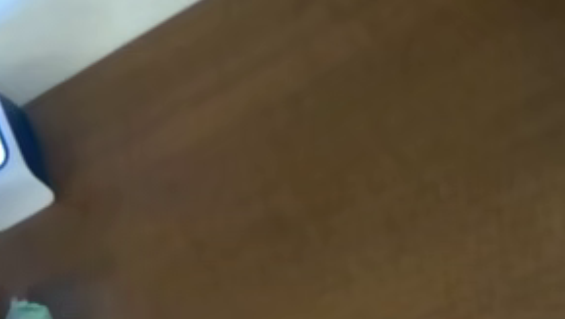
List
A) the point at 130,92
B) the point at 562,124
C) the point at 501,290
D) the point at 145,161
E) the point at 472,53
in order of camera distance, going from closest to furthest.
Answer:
the point at 501,290
the point at 562,124
the point at 472,53
the point at 145,161
the point at 130,92

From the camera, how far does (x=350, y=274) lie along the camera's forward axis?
51.4 centimetres

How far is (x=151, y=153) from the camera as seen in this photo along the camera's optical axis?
24.18 inches

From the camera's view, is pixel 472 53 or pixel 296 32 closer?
pixel 472 53

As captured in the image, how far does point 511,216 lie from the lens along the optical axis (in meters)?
0.499

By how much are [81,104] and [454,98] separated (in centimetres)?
37.7

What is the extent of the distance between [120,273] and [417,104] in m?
0.302

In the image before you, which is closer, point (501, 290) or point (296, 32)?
point (501, 290)

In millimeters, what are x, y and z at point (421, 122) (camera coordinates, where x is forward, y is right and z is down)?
(548, 112, -31)

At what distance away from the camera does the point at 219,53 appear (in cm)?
63.7

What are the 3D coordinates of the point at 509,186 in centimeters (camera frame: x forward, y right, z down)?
(50.7, 16.7, 2.0)

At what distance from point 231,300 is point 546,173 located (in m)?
0.261

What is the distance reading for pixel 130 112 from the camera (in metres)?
0.641

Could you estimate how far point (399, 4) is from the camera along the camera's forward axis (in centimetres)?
59.8

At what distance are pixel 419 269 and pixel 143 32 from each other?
1.245 ft

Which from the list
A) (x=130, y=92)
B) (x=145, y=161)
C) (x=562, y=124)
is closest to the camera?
(x=562, y=124)

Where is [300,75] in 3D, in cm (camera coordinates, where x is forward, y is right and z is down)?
(59.9, 1.4, -7.8)

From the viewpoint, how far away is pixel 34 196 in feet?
1.984

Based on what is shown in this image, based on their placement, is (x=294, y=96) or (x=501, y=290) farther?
(x=294, y=96)

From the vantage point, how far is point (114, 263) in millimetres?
578

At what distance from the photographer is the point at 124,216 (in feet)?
1.954

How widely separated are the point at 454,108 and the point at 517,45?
2.86 inches

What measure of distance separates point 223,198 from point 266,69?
5.25 inches
